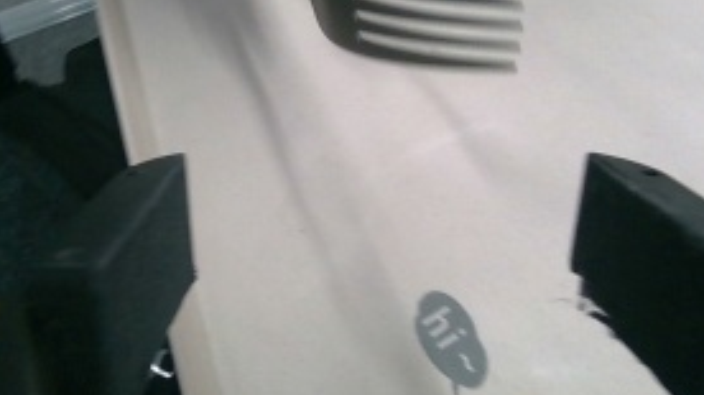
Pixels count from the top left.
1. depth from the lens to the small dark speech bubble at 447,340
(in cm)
Estimated at 18.1 centimetres.
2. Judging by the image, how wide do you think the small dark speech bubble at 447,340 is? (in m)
About 0.018 metres, judging by the image.
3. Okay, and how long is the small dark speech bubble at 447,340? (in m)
I make the small dark speech bubble at 447,340 about 0.031 metres.
